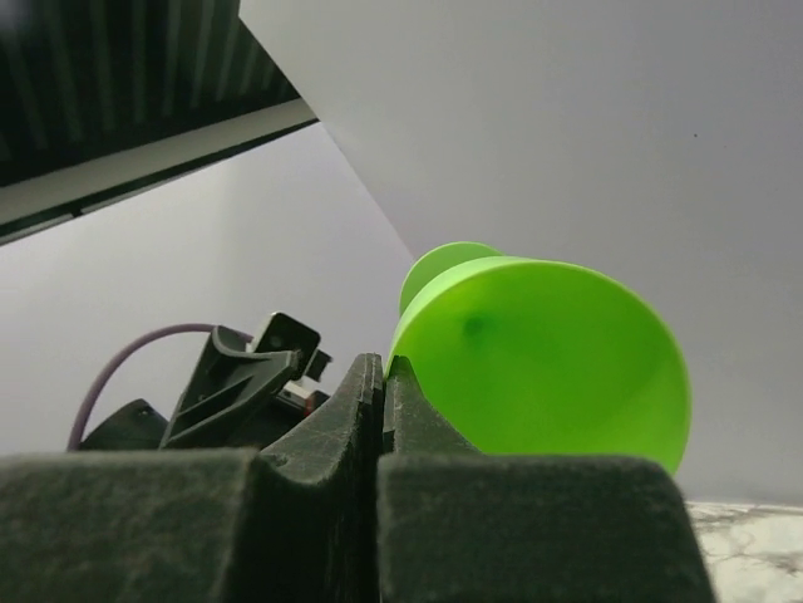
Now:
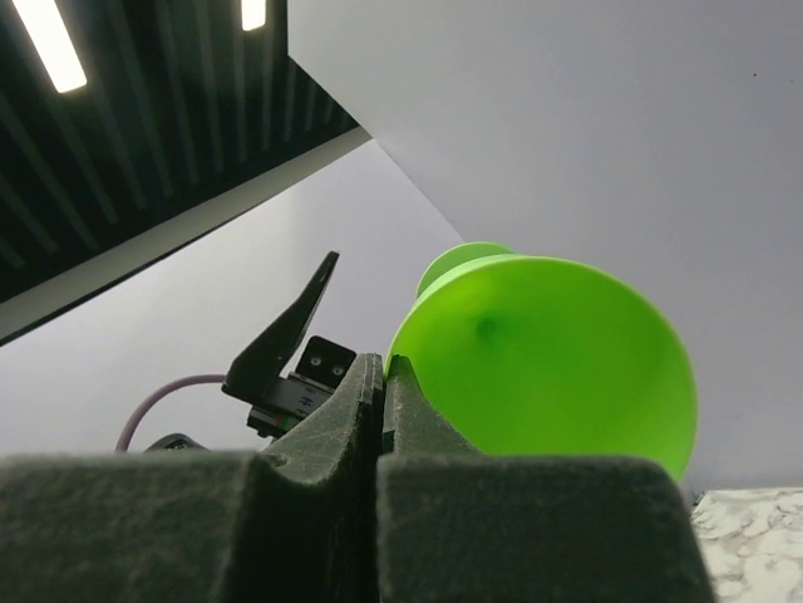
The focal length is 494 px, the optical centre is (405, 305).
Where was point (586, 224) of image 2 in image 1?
[524, 243]
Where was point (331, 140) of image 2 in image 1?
[267, 106]
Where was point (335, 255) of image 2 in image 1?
moved
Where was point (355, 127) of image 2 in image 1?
[296, 98]
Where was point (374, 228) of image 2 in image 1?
[312, 215]
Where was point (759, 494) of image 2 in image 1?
hidden
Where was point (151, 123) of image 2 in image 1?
[62, 54]
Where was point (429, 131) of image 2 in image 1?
[381, 125]
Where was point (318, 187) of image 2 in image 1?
[256, 164]
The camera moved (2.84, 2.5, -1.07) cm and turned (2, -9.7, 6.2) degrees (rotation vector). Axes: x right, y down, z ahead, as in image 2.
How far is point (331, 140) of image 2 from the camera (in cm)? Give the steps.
In image 1: (267, 106)
Lens distortion: small
With the camera's turn undone = (267, 106) rotated by (-2, 9.7, -6.2) degrees = (336, 143)
Disparity in x = 336 - 331 = 5 px, too small to triangulate
Depth ≈ 297.2 cm
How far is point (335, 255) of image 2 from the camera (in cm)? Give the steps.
In image 1: it moved, so can't triangulate
Depth ≈ 24.2 cm
